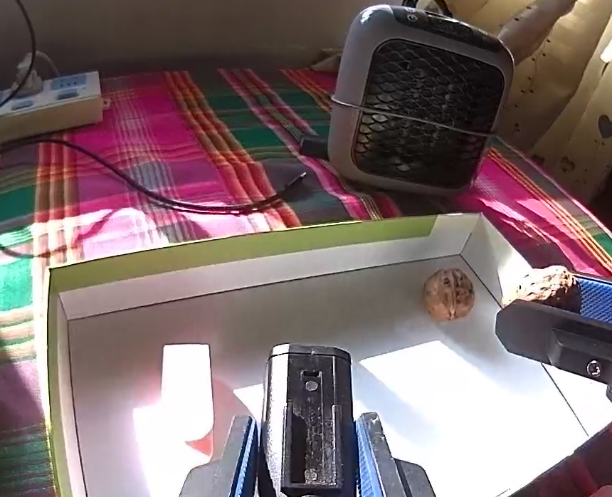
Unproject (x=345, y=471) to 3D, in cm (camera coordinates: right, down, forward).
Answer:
(1.0, 5.5, 10.0)

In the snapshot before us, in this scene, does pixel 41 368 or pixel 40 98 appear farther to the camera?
pixel 40 98

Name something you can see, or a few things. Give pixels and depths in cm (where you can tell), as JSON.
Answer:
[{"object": "power strip", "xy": [20, 112], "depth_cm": 29.8}, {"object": "shallow white box", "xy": [68, 329]}, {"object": "grey fan heater", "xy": [420, 97], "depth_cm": 26.8}, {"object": "walnut", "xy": [541, 286], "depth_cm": 13.6}]

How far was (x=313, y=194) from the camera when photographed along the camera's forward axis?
297mm

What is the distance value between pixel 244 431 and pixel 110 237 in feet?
0.556

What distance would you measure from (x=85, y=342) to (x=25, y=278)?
0.200 ft

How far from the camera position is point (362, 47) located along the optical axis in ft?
0.842

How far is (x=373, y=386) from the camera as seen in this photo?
19.0 cm

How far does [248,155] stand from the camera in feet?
1.079

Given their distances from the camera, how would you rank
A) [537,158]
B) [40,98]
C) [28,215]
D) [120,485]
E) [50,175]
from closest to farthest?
1. [120,485]
2. [28,215]
3. [50,175]
4. [40,98]
5. [537,158]

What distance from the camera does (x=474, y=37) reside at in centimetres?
25.0

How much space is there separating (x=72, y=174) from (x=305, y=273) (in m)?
0.183

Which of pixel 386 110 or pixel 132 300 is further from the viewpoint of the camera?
pixel 386 110

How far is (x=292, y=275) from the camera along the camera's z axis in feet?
0.749

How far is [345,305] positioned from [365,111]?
0.132 meters

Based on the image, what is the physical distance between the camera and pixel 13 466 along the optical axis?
129mm

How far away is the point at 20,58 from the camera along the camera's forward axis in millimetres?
400

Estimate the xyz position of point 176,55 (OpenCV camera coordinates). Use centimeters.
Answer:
(-15.8, -24.5, 49.6)
